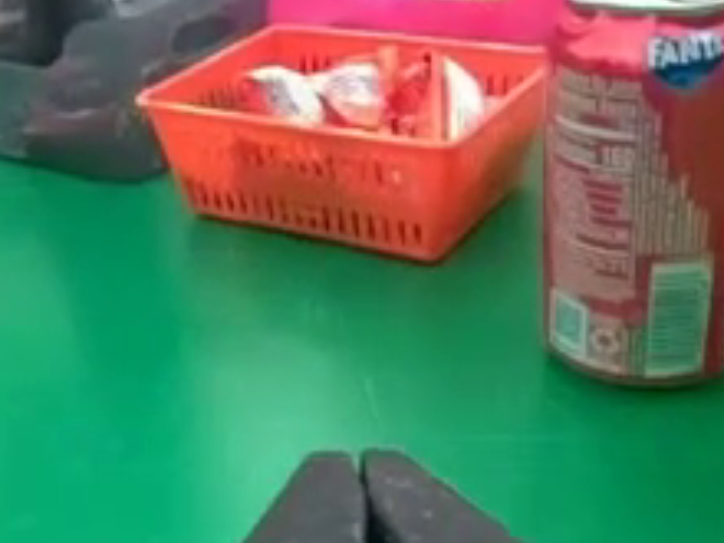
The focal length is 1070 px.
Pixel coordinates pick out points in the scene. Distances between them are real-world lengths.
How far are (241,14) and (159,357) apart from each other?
9.45 inches

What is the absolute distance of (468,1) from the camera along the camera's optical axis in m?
0.53

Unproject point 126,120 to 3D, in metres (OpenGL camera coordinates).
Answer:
(-0.112, 0.071, -0.503)

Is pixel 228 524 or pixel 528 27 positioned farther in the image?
pixel 528 27

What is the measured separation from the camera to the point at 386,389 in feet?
1.14

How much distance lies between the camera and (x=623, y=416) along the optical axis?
1.079 ft

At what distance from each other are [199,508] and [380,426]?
63 mm

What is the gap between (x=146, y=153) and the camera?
51.1cm

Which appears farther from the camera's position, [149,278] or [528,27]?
[528,27]

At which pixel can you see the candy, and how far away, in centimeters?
(343, 87), 45.2 centimeters

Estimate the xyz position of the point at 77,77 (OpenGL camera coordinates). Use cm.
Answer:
(-13.5, 9.1, -50.0)

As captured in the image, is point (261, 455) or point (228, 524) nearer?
point (228, 524)

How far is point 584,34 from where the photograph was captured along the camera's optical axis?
0.31m

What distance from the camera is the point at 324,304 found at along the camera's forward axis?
1.308 feet

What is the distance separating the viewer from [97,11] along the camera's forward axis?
2.165ft

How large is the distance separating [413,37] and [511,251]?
0.17 metres

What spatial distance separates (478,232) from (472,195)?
18mm

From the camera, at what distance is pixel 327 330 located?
382 millimetres
